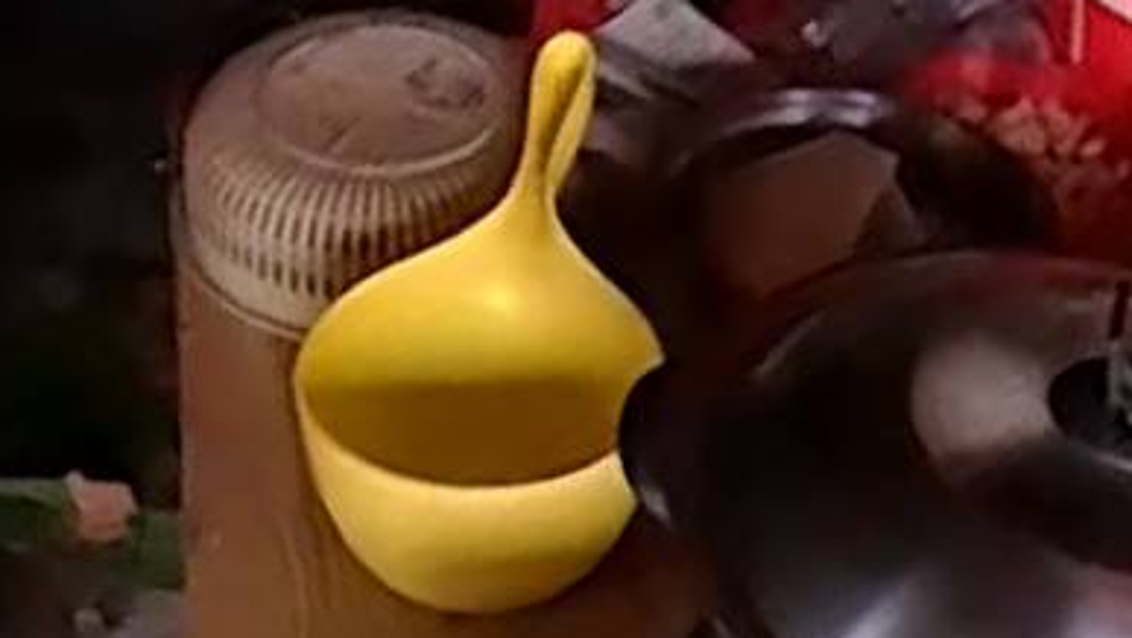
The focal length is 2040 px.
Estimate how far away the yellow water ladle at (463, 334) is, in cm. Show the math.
Edge pixels: (542, 45), (542, 604)
True size ~ 27.3 cm
Size in the image = 604 - 45 = 559 px
Depth = focal length * true size / size in the image = 2040 * 27.3 / 559 = 99.6 cm
